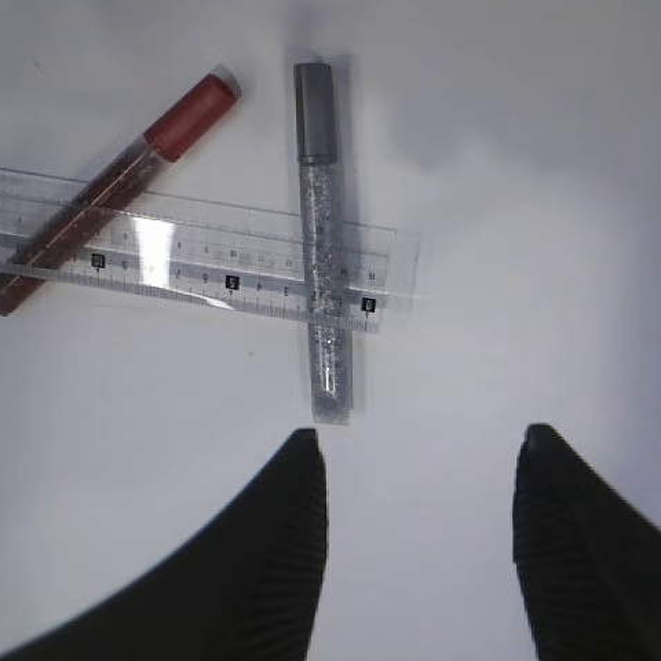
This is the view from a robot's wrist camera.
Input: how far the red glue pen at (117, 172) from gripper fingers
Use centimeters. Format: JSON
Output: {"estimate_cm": 17.6}
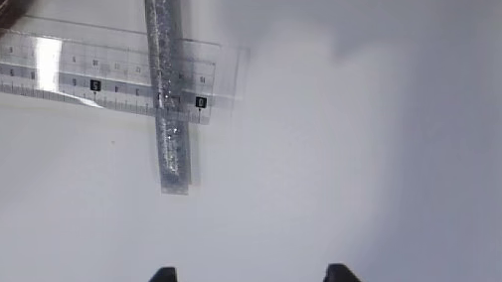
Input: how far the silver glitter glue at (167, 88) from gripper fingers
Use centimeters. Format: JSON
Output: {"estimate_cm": 13.1}
